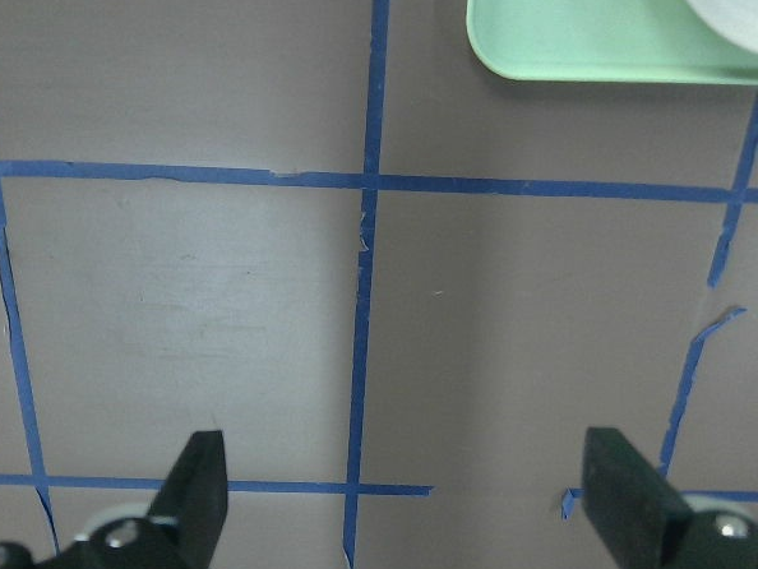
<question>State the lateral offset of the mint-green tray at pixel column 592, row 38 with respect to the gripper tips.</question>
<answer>right: 12.0 cm</answer>
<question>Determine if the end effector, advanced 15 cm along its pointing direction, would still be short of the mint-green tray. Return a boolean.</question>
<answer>true</answer>
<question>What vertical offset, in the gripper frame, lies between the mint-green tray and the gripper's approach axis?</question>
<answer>up: 14.9 cm</answer>
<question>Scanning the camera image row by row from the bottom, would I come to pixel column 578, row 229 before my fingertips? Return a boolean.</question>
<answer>false</answer>
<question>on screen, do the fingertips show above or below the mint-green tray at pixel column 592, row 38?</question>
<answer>below</answer>
